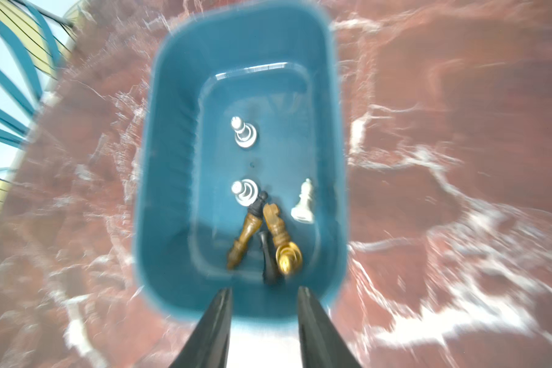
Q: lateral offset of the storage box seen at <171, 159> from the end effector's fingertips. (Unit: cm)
Left by 9.4 centimetres.
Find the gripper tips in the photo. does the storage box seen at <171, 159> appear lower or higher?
Higher.
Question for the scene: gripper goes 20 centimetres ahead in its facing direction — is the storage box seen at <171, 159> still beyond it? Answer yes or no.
No.
